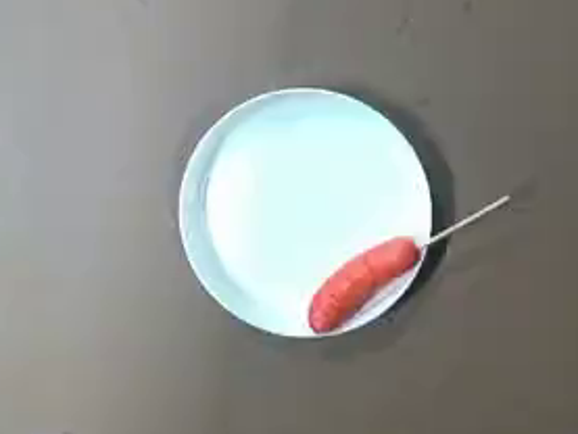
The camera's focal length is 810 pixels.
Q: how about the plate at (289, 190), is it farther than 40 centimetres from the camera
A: Yes.
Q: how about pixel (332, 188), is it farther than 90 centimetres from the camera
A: No.
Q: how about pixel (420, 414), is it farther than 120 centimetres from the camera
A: No.
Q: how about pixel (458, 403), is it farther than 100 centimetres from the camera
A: No.
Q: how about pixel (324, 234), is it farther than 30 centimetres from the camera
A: Yes.
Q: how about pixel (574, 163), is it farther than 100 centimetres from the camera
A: No.
